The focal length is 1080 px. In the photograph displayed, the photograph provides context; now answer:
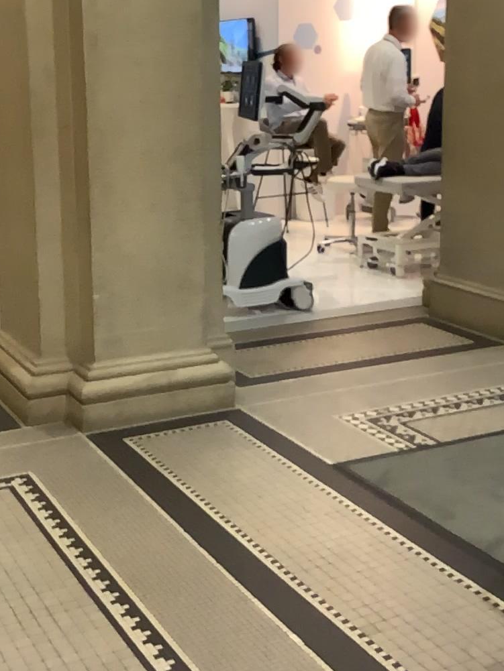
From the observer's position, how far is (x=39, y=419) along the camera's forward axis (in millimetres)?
4608

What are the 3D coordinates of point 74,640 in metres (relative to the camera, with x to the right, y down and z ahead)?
(-0.48, 0.81, 2.95)

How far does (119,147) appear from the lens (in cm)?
443

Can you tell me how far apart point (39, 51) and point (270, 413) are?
5.96ft

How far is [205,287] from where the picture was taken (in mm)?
4771

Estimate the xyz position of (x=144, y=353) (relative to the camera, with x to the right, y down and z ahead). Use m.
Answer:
(-0.47, 0.08, 4.72)

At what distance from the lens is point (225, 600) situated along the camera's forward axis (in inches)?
125

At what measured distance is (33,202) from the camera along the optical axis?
467cm

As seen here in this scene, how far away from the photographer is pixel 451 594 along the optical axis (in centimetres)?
318

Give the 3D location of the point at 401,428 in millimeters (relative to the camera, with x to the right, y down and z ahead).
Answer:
(611, 380, 4500)

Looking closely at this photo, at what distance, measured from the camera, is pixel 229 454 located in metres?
4.24

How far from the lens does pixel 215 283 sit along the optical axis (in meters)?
4.81

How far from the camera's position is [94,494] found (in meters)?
3.87
